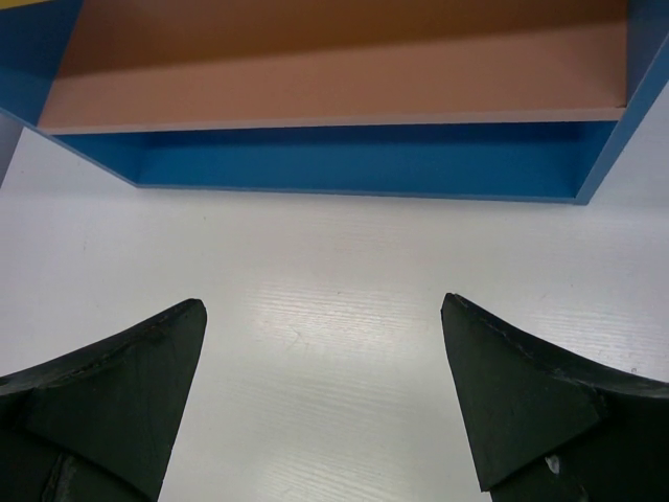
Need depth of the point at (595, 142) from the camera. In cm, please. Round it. 30 centimetres.
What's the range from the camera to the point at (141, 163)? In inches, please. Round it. 20 inches.
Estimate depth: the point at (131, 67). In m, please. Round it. 0.37 metres.
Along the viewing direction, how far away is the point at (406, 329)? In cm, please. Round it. 37 centimetres.
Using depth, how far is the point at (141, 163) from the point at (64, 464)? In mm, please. 506 millimetres.
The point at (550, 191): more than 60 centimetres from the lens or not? No.
